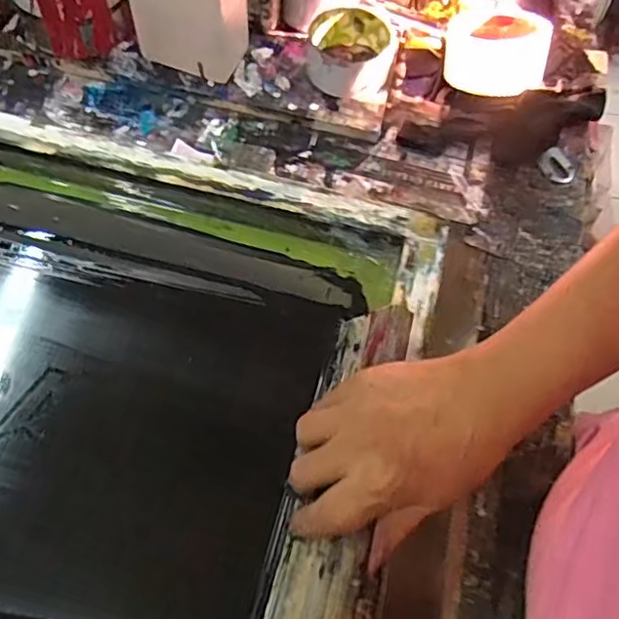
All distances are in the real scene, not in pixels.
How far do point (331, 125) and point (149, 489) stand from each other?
35.7 centimetres

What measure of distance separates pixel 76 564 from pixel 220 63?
0.431 m

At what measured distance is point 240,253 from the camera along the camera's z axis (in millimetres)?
518

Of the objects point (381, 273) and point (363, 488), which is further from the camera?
point (381, 273)

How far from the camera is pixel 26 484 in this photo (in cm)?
42.7

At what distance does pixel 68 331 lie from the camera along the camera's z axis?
1.578ft

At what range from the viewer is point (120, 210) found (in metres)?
0.533

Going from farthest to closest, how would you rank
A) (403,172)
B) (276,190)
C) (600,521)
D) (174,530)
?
(403,172)
(276,190)
(174,530)
(600,521)

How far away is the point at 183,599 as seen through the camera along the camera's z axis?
40.8 cm

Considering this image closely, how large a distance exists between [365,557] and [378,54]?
18.66 inches

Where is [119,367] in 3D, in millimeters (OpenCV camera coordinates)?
(-146, 43, 473)

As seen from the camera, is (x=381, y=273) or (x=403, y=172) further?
(x=403, y=172)

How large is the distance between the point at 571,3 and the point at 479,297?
415 mm

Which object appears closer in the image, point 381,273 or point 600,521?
point 600,521

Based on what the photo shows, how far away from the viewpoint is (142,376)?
0.473 metres

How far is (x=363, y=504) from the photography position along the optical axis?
33.8 cm

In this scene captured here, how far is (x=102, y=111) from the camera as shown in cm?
57.6

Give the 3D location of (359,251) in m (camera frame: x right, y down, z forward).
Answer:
(0.043, -0.051, 0.516)

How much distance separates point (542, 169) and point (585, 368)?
286 millimetres

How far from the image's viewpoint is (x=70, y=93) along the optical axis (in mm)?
584

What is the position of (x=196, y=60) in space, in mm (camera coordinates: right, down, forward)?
(-108, -240, 558)

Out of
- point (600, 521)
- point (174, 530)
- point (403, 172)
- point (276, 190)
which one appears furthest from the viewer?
point (403, 172)

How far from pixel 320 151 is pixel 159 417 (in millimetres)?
282
